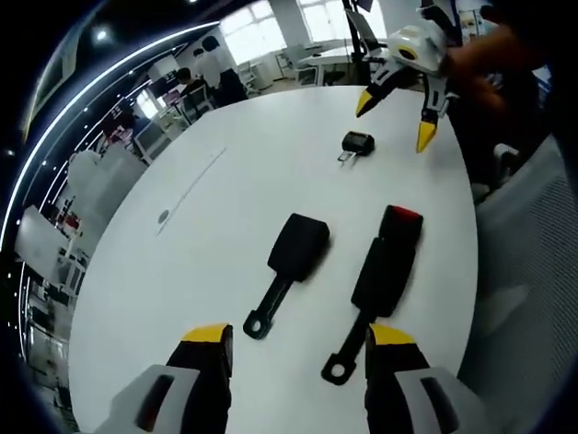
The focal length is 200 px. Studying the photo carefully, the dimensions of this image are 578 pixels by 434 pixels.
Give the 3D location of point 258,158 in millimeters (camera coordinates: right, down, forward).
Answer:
(-69, -129, 418)

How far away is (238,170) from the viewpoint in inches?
16.36

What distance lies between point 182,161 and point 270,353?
0.638 m

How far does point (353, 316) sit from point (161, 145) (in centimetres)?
244.7

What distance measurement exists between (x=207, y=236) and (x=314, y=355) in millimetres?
256

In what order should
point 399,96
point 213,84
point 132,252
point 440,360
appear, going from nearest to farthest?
point 440,360 < point 132,252 < point 399,96 < point 213,84

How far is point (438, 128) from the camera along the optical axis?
0.324 metres

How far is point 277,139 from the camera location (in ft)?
1.465

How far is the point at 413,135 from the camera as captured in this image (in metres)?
0.326

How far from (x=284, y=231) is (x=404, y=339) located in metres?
0.184

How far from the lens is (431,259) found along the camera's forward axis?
0.187m

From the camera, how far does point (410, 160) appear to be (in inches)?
11.32

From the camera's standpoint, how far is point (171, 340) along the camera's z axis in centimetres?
22.0

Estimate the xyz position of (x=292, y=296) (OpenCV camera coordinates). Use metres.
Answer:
(0.003, 0.093, 0.218)

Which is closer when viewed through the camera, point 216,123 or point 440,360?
point 440,360

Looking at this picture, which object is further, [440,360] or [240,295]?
[240,295]

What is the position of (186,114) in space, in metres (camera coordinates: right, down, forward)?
(-1.396, -1.410, 2.135)

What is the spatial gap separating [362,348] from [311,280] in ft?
0.329

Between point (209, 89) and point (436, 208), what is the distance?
2911 mm

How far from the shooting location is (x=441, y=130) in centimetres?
31.8

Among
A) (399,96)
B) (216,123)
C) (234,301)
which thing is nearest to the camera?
(234,301)

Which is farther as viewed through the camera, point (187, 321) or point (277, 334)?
point (187, 321)

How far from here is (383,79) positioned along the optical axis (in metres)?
0.222
